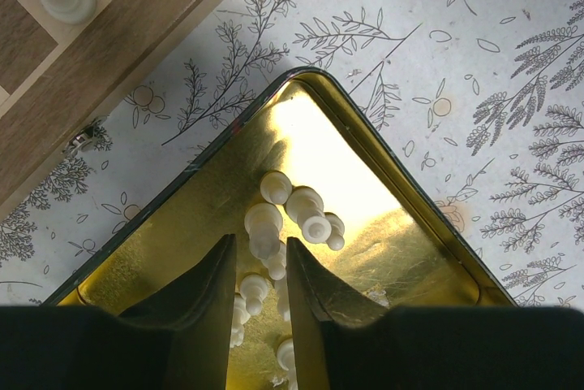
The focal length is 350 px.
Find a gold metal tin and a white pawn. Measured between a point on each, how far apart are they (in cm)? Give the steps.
Gold metal tin: at (302, 134), depth ≈ 17.4 cm
White pawn: at (255, 284), depth ≈ 19.0 cm
Offset in the image plane ≈ 8.2 cm
Depth offset = 19.0 − 17.4 = 1.6 cm
Straight-line distance = √(offset in the image plane² + depth offset²) = √(8.2² + 1.6²) = 8.4 cm
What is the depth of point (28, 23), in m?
0.139
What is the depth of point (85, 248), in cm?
19.1
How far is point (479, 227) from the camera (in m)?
0.193
